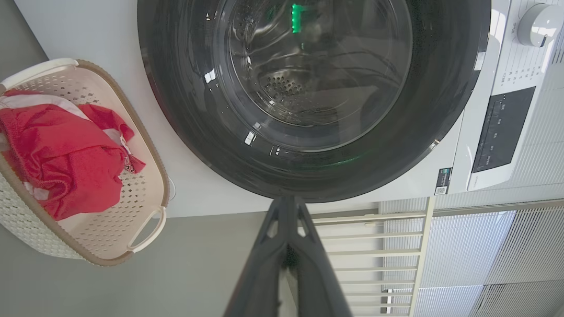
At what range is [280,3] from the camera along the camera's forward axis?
39.2 centimetres

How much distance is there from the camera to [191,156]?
0.51 m

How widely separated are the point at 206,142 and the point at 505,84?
0.51 meters

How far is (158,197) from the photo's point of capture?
53.6cm

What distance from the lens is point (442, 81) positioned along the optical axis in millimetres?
366

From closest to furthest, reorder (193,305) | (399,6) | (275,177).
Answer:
(399,6)
(275,177)
(193,305)

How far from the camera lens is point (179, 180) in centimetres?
53.9

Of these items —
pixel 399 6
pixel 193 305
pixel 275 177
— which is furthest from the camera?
pixel 193 305

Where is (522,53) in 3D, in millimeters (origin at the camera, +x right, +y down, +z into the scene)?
(364, -161, 367)

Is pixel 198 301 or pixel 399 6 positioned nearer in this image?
pixel 399 6

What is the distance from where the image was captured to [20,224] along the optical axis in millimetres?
333

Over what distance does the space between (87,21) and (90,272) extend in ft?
1.53

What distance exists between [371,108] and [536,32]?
25.3 cm

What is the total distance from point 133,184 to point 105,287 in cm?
23.0

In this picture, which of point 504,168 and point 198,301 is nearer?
point 504,168

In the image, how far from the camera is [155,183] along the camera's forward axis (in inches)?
20.70

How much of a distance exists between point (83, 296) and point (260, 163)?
1.416 ft

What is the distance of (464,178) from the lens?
0.49 meters

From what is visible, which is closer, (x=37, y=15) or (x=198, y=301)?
(x=37, y=15)

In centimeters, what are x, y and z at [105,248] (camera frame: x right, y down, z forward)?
(-32.5, 16.6, 44.8)

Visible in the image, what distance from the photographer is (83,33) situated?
44.3cm

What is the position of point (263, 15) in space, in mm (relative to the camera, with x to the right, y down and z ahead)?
(-28, -221, 403)

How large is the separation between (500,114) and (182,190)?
0.62 m
